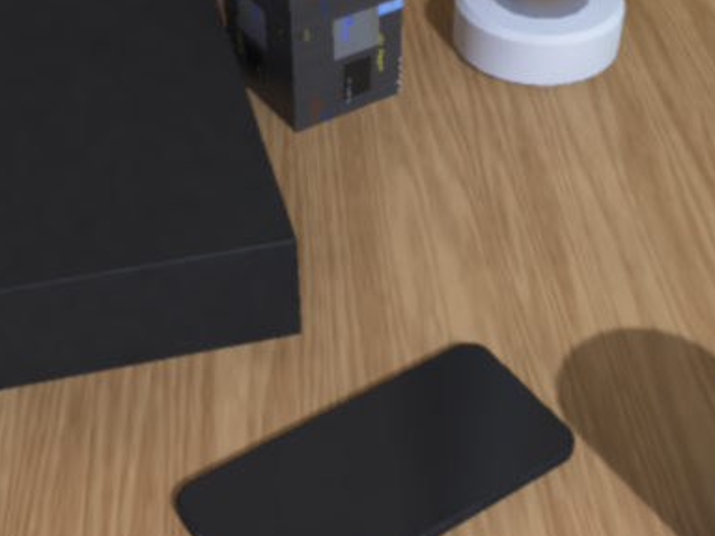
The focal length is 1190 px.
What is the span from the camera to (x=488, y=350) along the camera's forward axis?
535 mm

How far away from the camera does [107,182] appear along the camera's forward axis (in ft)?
1.78

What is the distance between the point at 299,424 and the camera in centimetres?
51.4

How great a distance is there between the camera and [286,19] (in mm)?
621

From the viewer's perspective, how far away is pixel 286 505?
18.66 inches

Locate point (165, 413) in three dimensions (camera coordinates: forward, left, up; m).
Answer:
(0.519, 0.083, -0.063)

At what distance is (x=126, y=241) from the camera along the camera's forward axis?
51.3cm

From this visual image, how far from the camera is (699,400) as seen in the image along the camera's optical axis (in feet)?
1.72

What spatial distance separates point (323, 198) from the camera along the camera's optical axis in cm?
62.6

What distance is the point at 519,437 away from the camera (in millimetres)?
498

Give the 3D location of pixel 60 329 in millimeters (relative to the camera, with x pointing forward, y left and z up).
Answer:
(513, 126, -26)
